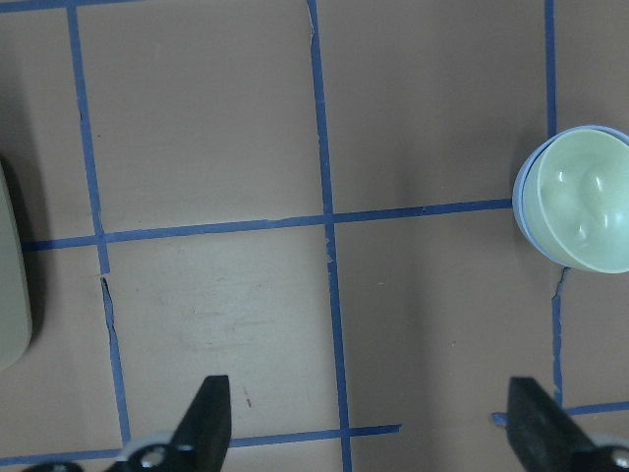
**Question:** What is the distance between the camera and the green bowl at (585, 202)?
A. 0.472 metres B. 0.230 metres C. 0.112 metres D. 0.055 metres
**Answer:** A

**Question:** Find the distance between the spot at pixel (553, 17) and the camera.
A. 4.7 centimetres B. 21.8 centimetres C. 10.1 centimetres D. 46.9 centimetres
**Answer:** D

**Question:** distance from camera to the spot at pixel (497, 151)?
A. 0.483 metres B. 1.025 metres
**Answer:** A

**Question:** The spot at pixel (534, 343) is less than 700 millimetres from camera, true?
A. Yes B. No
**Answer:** A

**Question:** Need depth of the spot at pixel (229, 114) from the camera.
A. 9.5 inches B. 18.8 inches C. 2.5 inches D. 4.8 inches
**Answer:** B

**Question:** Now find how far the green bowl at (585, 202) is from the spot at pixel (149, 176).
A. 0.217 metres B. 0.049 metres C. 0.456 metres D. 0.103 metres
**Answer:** C

